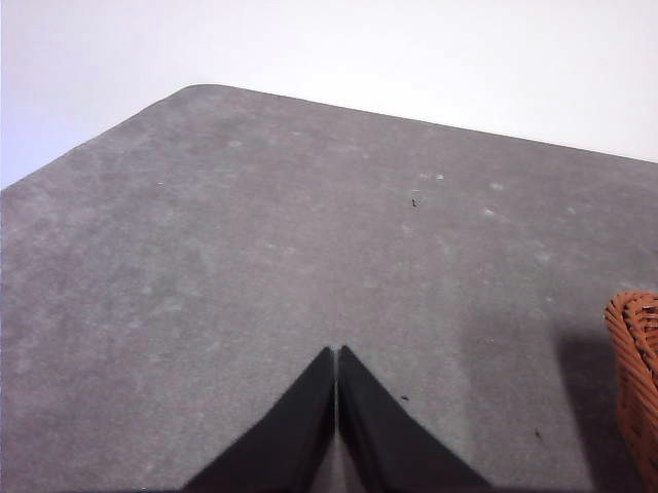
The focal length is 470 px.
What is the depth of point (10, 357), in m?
0.256
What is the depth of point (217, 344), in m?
0.287
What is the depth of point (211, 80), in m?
0.743
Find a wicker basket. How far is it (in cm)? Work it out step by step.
Pixel: (631, 312)
Edge pixels: (631, 292), (631, 454)
Span in the image = 454 − 292 = 162 px
Physical span ≈ 9.0 cm
Depth = focal length × physical span ÷ span in the image = 470 × 9.0 ÷ 162 = 26.1 cm
